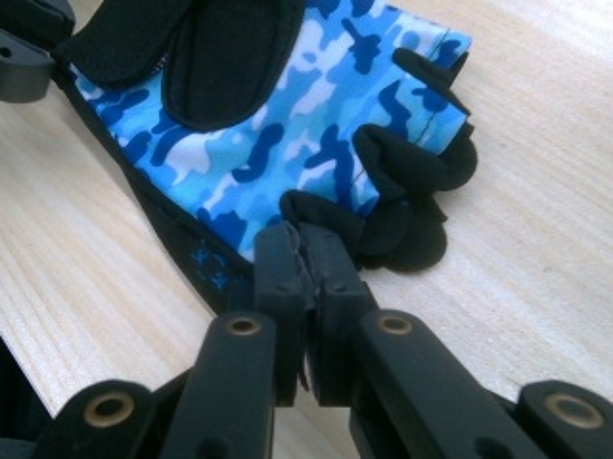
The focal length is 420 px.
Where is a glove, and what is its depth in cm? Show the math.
Location: (295, 123)
Opposite edges: (113, 154), (474, 154)
Size in pixels = 474 - 113 = 361 px
Real size ≈ 10.6 cm
Depth = focal length * real size / size in pixels = 420 * 10.6 / 361 = 12.3 cm
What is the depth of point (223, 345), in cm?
6.2
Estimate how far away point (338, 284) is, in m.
0.073
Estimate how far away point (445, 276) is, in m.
0.113
